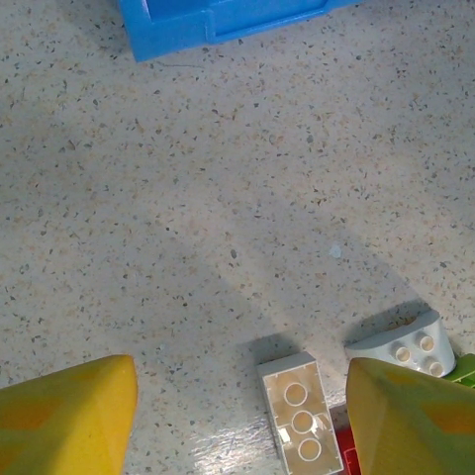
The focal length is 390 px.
(1) Suppose the robot is aiming for the white brick at (409, 346) but is positioned above the cream brick at (297, 421) by mistake. To fix this, should it move right or left?
Solution: right
(2) To make space for a caption beside the cream brick at (297, 421), away from the white brick at (409, 346), should the image be padded on the left or right edge?
Solution: left
